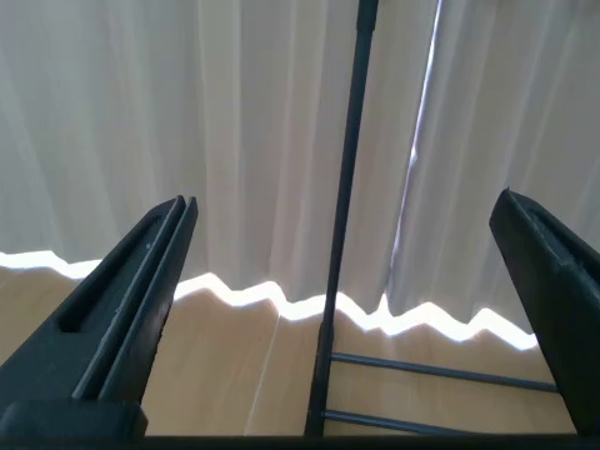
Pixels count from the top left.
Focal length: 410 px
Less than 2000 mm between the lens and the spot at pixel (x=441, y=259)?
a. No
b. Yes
b.
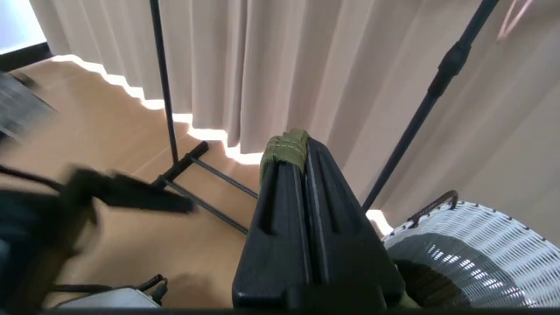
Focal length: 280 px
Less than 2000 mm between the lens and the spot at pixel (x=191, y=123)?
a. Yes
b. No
a.
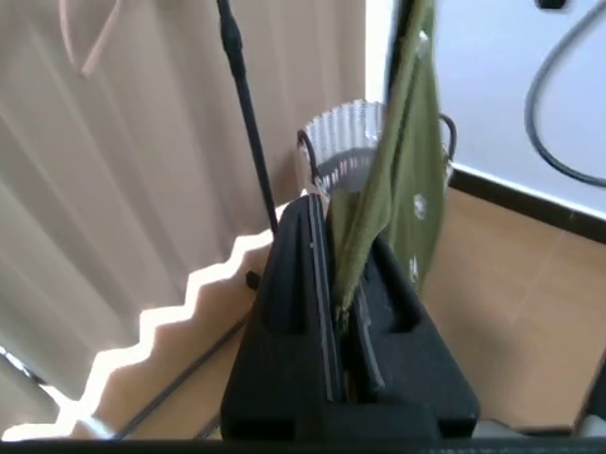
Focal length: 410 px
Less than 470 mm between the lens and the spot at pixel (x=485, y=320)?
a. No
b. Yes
a.
